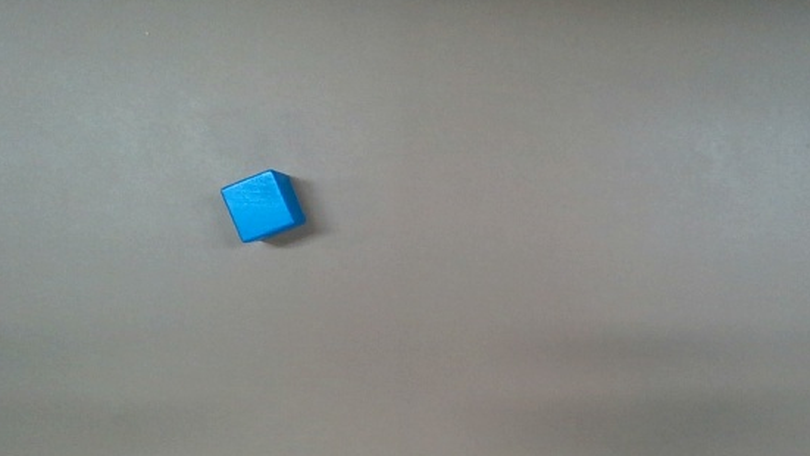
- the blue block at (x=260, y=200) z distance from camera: 48cm
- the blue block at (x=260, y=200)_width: 6cm
